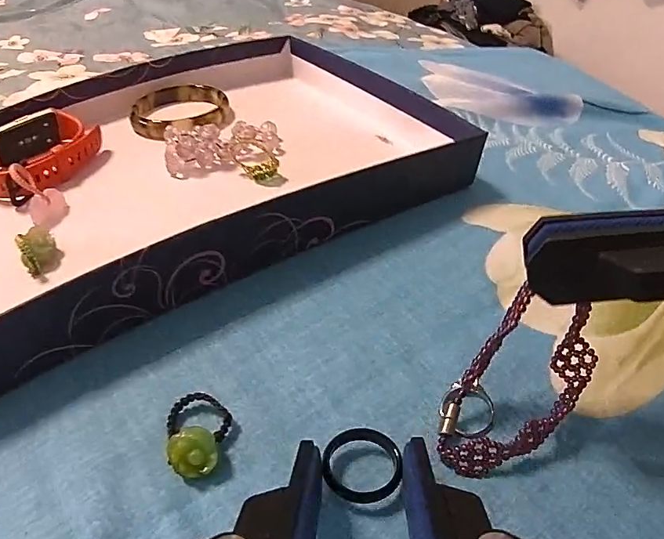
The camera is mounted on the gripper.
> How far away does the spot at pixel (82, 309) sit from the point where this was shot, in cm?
~14 centimetres
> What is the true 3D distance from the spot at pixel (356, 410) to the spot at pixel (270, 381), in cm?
~3 centimetres
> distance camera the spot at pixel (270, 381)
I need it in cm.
~15 centimetres
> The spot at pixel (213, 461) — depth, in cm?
~12 centimetres
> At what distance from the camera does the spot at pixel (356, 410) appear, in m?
~0.14 metres
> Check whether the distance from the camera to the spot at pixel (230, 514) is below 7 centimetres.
no
